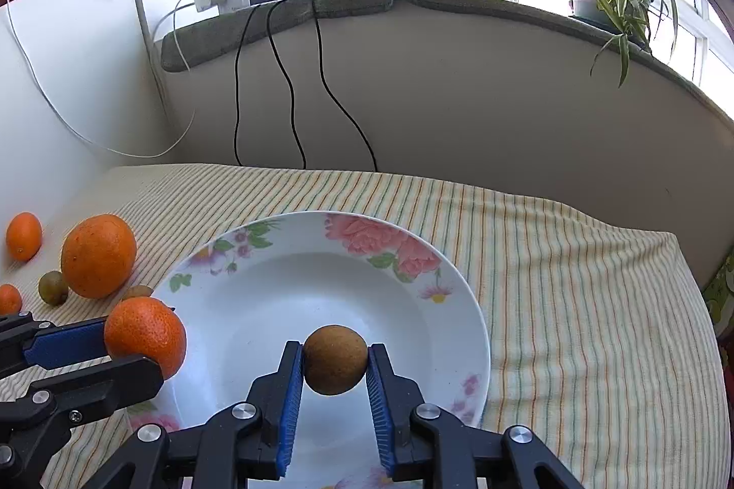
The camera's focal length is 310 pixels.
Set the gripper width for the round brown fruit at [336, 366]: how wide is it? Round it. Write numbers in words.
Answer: two centimetres
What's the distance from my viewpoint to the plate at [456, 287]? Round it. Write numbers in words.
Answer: fourteen centimetres
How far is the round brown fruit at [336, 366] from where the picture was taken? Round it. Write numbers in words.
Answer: ten centimetres
